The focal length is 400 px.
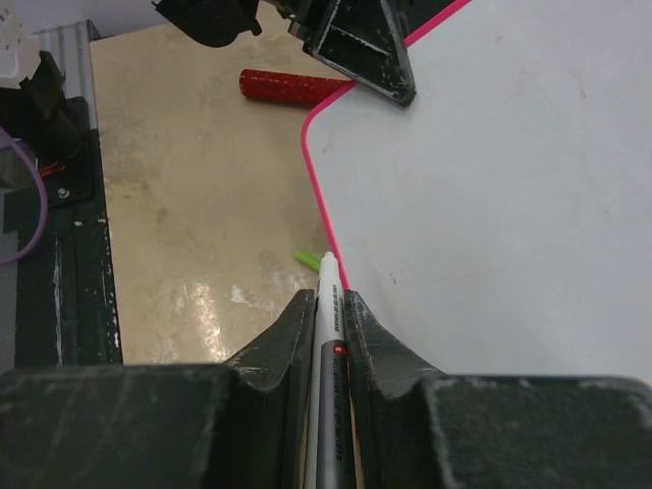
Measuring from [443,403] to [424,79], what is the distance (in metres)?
0.26

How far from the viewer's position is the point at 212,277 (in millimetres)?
485

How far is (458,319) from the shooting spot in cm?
24.4

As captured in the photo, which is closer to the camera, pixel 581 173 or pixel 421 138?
pixel 581 173

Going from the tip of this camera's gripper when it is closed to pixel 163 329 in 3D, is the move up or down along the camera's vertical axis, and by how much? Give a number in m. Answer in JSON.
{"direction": "down", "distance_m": 0.072}

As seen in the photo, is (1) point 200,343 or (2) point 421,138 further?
(1) point 200,343

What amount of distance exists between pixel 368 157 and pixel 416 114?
0.04 m

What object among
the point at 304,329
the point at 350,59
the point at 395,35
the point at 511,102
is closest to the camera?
the point at 304,329

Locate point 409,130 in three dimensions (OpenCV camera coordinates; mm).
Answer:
(50, -80, 266)

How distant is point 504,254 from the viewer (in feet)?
0.75

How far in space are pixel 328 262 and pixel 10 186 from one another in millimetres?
587

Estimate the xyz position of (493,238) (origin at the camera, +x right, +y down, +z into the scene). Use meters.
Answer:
(0.092, -0.007, 0.232)

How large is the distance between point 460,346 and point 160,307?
0.36 meters

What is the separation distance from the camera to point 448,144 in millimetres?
249

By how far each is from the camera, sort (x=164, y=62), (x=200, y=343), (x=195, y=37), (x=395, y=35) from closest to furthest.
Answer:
1. (x=395, y=35)
2. (x=195, y=37)
3. (x=200, y=343)
4. (x=164, y=62)

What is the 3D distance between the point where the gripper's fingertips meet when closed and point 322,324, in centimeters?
2.6

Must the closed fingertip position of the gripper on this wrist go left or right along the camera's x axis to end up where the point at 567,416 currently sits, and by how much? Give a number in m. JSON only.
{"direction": "right", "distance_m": 0.020}

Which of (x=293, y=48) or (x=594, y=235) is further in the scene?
(x=293, y=48)

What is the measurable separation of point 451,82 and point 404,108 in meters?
0.04

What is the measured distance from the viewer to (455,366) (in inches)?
9.57

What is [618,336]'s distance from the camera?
195mm

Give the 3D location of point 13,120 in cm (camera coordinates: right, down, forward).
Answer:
(-37.4, -15.2, 46.3)

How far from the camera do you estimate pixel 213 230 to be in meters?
0.51

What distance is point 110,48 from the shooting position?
677mm

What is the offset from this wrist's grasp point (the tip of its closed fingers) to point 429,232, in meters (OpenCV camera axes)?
(0.062, -0.029, 0.108)

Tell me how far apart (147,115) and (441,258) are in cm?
54.2

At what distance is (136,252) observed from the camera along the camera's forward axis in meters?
0.50
